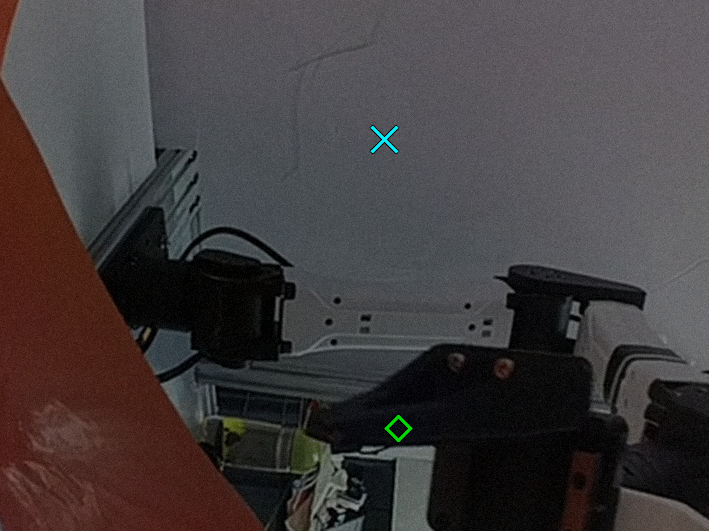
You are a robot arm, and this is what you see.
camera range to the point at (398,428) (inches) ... 6.1
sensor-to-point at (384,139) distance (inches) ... 24.2
